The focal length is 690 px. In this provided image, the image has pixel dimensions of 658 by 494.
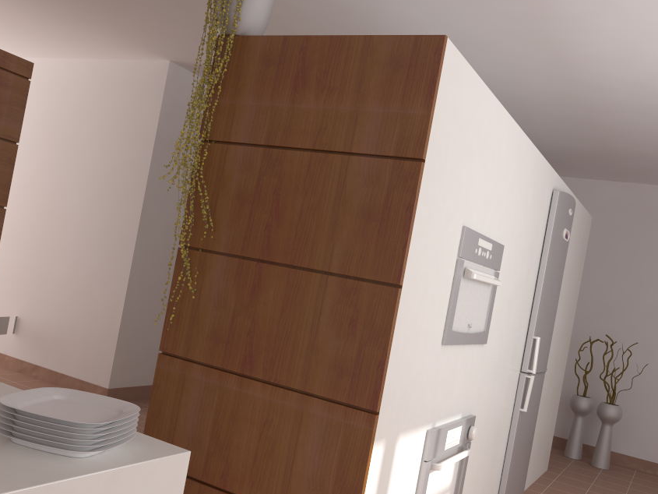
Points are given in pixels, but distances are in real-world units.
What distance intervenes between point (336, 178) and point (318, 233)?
189 millimetres

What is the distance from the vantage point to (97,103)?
17.4ft

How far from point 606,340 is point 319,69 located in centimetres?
483

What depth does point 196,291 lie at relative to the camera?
2.51m

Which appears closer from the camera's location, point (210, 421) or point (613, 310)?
point (210, 421)

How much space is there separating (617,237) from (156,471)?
581 centimetres

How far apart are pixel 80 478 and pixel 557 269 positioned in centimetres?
345

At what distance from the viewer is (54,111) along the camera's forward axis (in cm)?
552

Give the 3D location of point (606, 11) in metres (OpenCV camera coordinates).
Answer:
(1.17, -0.99, 2.93)

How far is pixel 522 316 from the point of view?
3.73 m

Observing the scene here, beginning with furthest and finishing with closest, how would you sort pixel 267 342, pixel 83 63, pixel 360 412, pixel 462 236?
pixel 83 63
pixel 462 236
pixel 267 342
pixel 360 412

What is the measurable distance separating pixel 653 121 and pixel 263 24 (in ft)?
9.43

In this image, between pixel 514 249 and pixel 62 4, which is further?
pixel 62 4

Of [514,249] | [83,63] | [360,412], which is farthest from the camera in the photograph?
[83,63]

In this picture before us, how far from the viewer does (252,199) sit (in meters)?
2.44

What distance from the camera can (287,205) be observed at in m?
2.37

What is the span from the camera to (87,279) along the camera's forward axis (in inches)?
202

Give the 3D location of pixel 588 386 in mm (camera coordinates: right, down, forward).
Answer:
(2351, 1268, 6237)

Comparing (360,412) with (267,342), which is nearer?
(360,412)

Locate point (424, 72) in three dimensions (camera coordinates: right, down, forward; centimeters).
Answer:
(30, -55, 219)

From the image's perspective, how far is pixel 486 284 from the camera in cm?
298

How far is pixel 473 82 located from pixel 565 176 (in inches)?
174

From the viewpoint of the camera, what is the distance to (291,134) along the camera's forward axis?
7.86 ft
